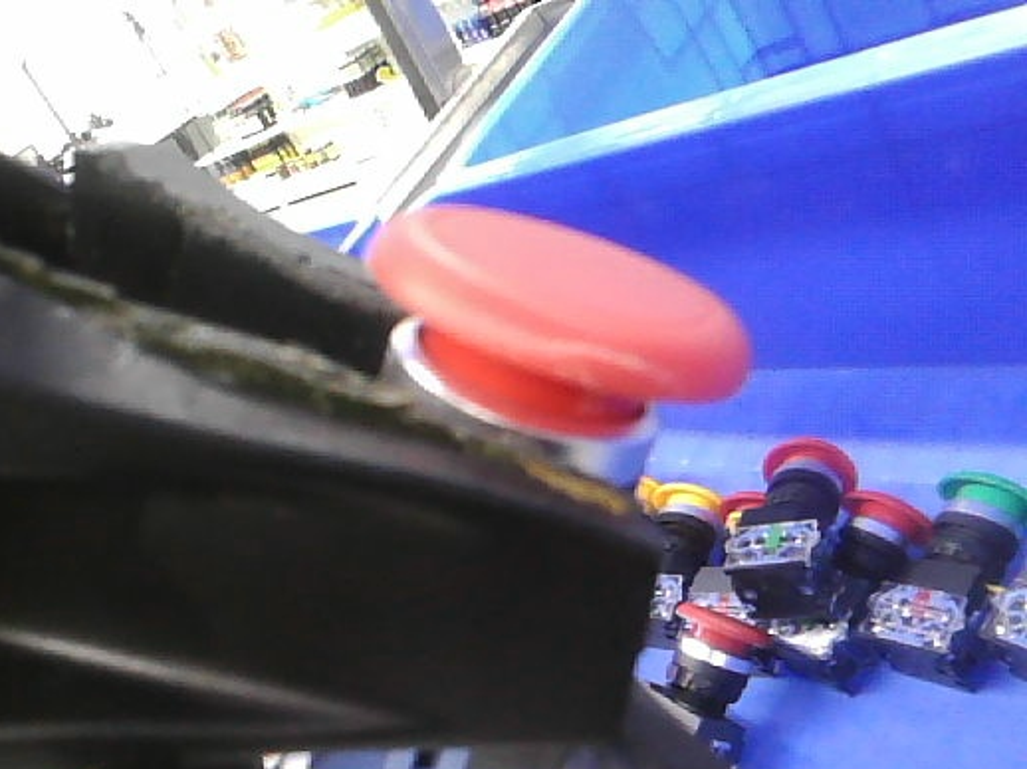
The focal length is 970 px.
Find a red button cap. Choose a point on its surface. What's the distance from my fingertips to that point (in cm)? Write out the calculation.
Where the fingertips would meet: at (411, 720), depth ≈ 11.7 cm
Red button cap: at (558, 328), depth ≈ 8.8 cm
Ahead = object depth - fingertip depth = 8.8 - 11.7 = -2.9 cm
Right of the fingertips ≈ 1.3 cm
Down from the fingertips ≈ -4.3 cm
Straight-line distance = sqrt(ahead^2 + right^2 + down^2) = sqrt((-2.9)^2 + 1.3^2 + (-4.3)^2) = 5.3 cm
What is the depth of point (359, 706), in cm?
8.2
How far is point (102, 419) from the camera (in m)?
0.07
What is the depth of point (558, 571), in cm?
8.0
